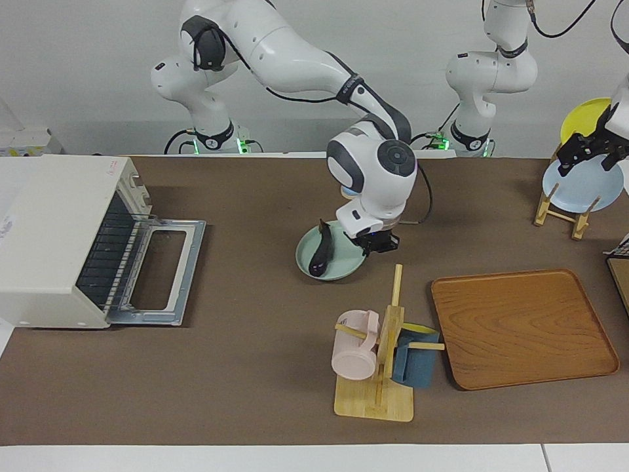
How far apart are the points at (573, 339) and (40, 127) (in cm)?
223.6
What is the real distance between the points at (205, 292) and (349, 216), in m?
0.429
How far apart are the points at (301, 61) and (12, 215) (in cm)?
67.3
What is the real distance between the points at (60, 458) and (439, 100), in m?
1.771
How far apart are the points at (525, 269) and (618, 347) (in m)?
0.255
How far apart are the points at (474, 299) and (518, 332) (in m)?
0.119
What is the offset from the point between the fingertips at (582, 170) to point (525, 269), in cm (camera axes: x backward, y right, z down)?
-22.6, -1.0, 21.3
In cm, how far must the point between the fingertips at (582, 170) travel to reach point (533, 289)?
32.6
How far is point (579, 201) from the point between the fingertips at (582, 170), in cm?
34.5
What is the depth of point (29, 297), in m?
0.754
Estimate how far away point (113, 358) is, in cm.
87.6
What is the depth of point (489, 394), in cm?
84.3
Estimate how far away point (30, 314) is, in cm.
80.9
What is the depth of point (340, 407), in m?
0.818
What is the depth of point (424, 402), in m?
0.835
